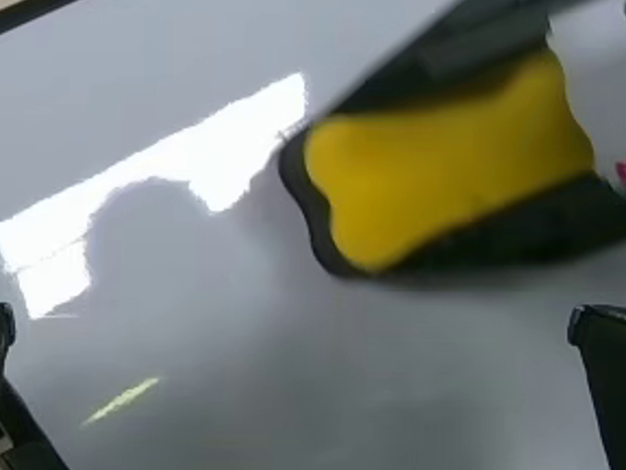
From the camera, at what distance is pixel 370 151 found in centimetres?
16.8

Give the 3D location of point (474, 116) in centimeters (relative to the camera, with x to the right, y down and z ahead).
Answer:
(3.2, -2.3, 17.5)

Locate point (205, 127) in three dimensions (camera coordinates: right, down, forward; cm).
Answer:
(-2.2, -2.2, 17.2)

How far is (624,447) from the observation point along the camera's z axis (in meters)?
0.098

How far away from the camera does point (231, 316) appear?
16.4 cm

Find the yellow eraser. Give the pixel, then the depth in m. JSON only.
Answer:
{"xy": [444, 159], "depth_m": 0.170}

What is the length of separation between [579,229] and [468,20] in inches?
1.80

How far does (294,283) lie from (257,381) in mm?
22

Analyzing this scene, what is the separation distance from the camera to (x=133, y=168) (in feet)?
0.533

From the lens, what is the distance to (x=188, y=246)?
6.44 inches

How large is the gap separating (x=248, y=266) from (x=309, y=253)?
0.014 m

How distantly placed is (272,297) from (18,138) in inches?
2.24

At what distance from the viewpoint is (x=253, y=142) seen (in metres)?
0.176

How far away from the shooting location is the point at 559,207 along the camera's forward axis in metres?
0.172

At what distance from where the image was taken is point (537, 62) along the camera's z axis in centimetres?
17.8
